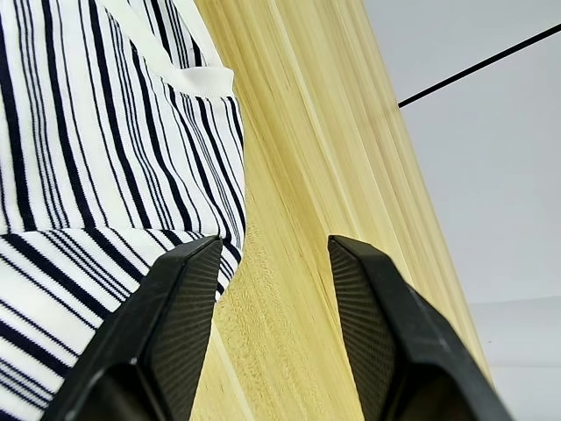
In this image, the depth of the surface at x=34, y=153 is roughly 9.4 cm.
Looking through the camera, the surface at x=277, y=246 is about 19.1 cm away.
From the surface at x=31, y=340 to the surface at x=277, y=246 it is 13.5 cm.
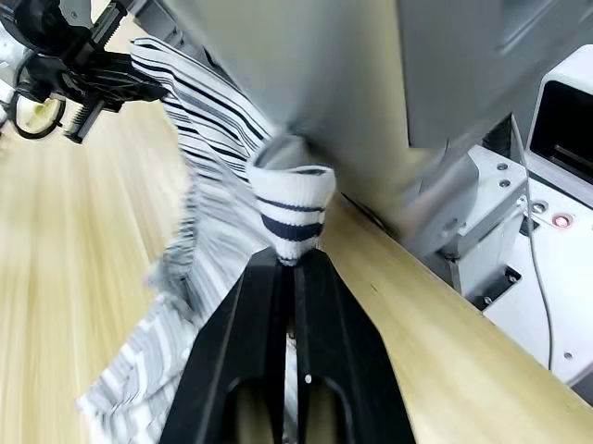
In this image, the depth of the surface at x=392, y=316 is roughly 20.4 cm.
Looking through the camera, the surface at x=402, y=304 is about 20.4 cm away.
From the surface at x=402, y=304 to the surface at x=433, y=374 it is 4.7 cm.
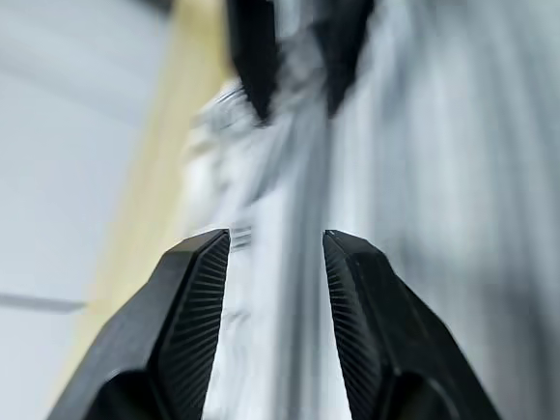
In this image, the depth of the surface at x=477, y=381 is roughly 5.1 cm.
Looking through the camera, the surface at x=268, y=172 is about 20.9 cm away.
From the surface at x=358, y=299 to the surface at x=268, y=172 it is 15.6 cm.
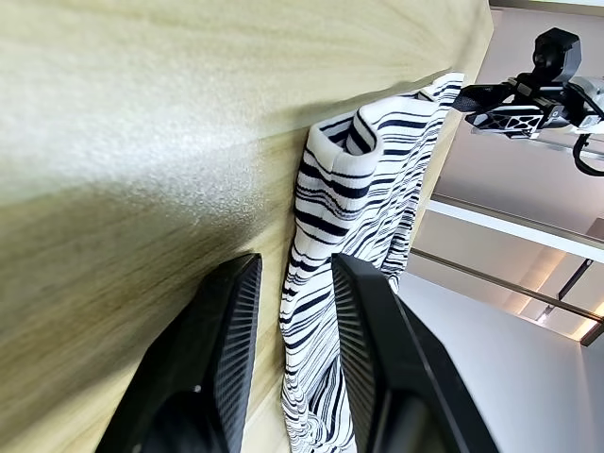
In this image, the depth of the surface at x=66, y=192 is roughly 5.1 cm.
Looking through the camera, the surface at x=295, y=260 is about 13.4 cm away.
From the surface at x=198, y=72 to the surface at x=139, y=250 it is 4.2 cm.
